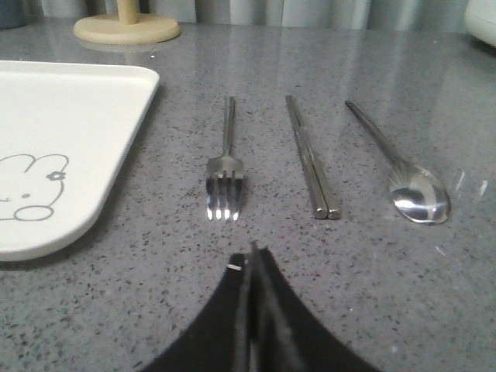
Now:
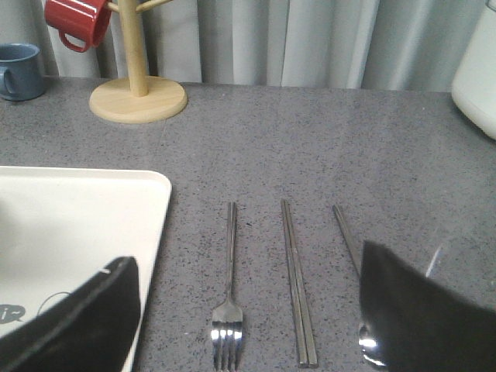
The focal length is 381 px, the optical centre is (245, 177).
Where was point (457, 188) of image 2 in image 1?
[483, 91]
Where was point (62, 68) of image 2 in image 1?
[48, 9]
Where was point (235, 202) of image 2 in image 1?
[232, 97]
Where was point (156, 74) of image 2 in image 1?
[148, 12]
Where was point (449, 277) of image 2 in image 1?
[489, 152]
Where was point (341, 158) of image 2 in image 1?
[351, 71]
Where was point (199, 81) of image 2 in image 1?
[193, 22]
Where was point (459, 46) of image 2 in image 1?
out of view
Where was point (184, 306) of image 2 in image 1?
[172, 169]
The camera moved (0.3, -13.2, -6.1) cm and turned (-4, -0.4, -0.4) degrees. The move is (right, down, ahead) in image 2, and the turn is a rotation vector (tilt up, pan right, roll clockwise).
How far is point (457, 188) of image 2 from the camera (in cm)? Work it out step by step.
Same point in image 1: (483, 91)
Lens distortion: small
Corrected for the turn = (483, 91) rotated by (4, 0.4, 0.4) degrees = (492, 64)
Disparity in y = 64 - 188 = -124 px
Pixels from centre = 64 - 177 = -113 px
Depth = (focal length × move down - pixels from centre × move ahead) / disparity = (381 × (-13.2) - (-113) × (-6.1)) / (-124) = (-5029.2 - 689.3) / (-124) = -5718.5 / (-124) = 46.1 cm
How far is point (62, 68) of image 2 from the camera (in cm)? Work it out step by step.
Same point in image 1: (48, 9)
Lens distortion: small
Corrected for the turn = (48, 9) rotated by (4, 0.4, 0.4) degrees = (46, -25)
Disparity in y = -25 - 68 = -93 px
Pixels from centre = -25 - 177 = -202 px
Depth = (focal length × move down - pixels from centre × move ahead) / disparity = (381 × (-13.2) - (-202) × (-6.1)) / (-93) = (-5029.2 - 1232.2) / (-93) = -6261.4 / (-93) = 67.3 cm
